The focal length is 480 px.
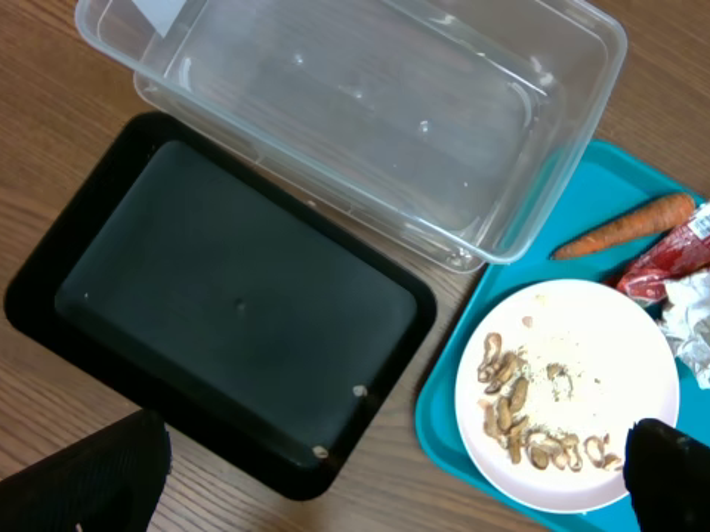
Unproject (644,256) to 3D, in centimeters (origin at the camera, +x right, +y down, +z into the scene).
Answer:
(24.7, -0.8, 38.9)

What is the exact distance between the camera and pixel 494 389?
382 mm

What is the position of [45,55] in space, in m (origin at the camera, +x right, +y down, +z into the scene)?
(-0.246, -0.168, 0.405)

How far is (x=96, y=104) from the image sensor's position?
402mm

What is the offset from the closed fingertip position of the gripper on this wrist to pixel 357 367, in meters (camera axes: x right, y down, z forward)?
(-0.005, 0.048, 0.295)

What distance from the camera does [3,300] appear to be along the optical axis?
0.392 m

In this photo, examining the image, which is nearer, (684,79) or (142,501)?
(142,501)

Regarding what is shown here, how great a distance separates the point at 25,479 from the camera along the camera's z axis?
2.70 inches

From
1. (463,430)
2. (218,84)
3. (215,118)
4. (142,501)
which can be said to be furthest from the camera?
(218,84)

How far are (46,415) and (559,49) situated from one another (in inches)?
18.87

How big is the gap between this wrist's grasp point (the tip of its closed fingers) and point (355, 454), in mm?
318

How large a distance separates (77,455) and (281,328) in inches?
12.51

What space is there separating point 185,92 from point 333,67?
0.140 m

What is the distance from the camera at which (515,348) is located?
386 millimetres

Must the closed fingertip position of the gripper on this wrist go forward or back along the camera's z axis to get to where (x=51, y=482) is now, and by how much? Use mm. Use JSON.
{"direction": "back", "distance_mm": 26}

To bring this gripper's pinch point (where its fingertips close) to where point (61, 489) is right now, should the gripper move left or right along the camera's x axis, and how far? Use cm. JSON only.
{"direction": "left", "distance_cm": 4.8}

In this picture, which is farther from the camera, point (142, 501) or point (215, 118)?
point (215, 118)

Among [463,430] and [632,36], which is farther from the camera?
[632,36]

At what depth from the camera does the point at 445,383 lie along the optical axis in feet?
1.280

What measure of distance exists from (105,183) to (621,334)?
427 mm

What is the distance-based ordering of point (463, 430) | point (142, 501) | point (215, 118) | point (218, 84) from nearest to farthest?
point (142, 501) → point (215, 118) → point (463, 430) → point (218, 84)

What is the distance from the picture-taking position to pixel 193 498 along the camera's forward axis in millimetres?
385

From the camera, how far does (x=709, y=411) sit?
38.8cm

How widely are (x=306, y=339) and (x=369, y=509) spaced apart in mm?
147

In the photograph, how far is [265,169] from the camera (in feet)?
1.295

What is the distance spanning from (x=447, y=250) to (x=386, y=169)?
84 mm

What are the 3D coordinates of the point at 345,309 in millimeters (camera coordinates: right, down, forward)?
(-7, 35, 393)
